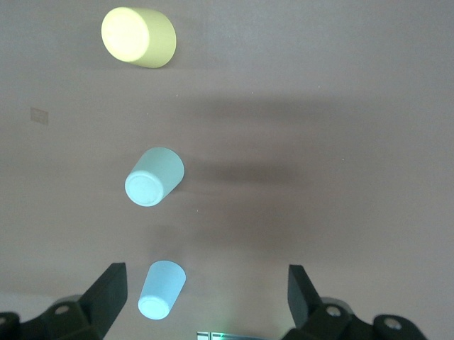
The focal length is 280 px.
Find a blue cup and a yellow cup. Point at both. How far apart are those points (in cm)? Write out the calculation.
Blue cup: pixel (158, 171), depth ≈ 38.3 cm
Yellow cup: pixel (139, 37), depth ≈ 30.9 cm
Difference across the image ≈ 15.3 cm
Depth difference = 38.3 - 30.9 = 7.4 cm
Distance = √(difference across the image² + depth difference²) = √(15.3² + 7.4²) = 17.0 cm
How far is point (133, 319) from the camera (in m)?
0.610
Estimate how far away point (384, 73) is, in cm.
37.3
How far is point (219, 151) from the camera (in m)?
0.438
